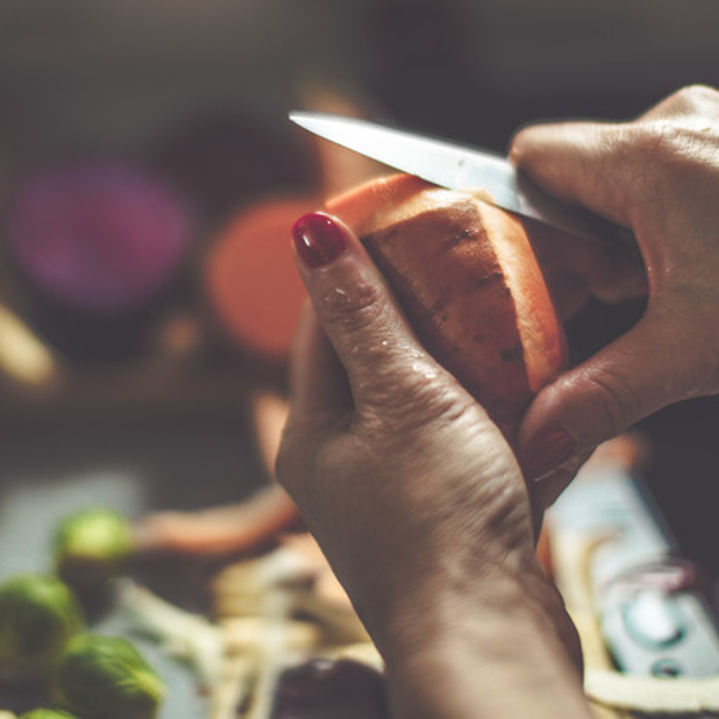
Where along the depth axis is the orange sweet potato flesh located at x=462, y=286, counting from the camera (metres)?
0.313 m
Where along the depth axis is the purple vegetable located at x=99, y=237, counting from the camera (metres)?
0.540 m
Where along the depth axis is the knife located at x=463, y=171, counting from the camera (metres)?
0.333 m
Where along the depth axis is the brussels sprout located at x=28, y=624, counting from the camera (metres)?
0.371 m
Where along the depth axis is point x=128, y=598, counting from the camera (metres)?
0.415 m
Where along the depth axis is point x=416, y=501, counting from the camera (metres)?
0.295 m
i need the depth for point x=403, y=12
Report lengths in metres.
0.629 m
